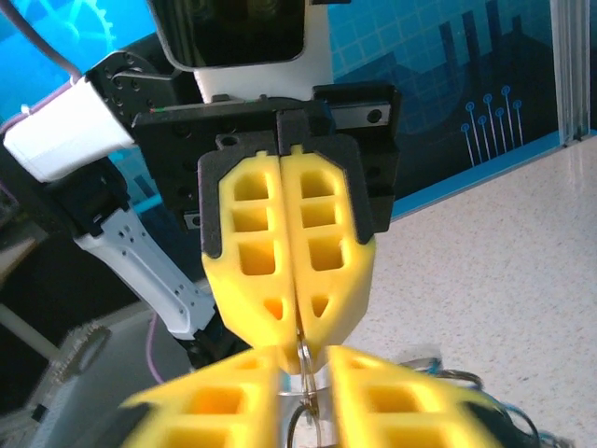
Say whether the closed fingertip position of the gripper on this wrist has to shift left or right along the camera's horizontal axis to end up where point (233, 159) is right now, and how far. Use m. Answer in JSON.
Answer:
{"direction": "left", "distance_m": 0.023}

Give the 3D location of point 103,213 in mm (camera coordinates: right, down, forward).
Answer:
(-235, -17, 434)

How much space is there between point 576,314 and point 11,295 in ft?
7.15

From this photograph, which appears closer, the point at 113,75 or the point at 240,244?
the point at 240,244

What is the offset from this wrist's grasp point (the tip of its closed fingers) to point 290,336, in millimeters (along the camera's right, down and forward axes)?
(-4, -7, 1)

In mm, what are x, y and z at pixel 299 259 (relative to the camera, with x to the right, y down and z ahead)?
(0, 9, 103)

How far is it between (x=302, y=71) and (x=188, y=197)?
6.9 cm

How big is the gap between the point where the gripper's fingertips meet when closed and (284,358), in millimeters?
6

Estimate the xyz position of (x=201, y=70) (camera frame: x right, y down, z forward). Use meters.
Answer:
(-0.031, -0.050, 0.115)

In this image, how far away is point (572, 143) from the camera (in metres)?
0.74

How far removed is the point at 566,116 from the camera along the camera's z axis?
74.6 centimetres

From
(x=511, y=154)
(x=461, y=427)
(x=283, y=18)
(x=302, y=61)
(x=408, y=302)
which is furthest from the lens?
(x=511, y=154)

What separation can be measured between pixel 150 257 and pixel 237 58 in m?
0.41

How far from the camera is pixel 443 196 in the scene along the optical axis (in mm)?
766

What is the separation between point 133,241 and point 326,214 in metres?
0.41

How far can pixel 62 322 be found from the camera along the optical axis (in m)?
1.85

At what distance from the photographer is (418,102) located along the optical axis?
0.72 metres

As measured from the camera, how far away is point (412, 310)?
56.7 cm

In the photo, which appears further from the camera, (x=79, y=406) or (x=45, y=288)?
(x=45, y=288)

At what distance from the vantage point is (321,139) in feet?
0.40

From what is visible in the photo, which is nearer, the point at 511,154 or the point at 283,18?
the point at 283,18

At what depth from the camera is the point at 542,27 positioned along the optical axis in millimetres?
671

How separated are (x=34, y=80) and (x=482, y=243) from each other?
835 mm

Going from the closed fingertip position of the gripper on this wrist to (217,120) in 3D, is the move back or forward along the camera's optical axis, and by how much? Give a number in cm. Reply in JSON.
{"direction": "forward", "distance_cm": 3.7}

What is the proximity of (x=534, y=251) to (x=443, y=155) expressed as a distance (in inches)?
12.08

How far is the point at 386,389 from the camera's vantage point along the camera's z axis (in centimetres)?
7.0

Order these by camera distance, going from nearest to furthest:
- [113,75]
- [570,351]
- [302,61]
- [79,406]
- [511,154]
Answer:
[302,61] → [113,75] → [570,351] → [79,406] → [511,154]
